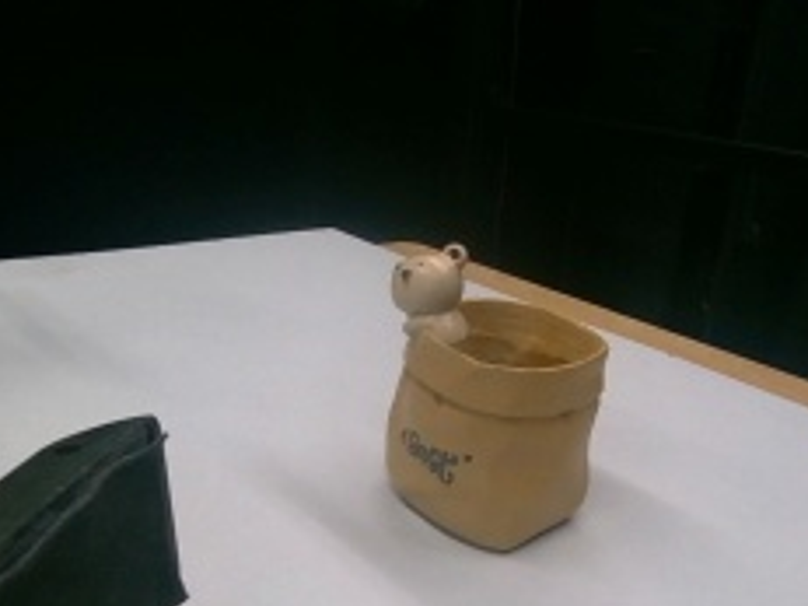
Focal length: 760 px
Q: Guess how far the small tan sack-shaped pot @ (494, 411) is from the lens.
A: roughly 26.7 centimetres
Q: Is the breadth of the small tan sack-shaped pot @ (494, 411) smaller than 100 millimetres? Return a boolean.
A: true
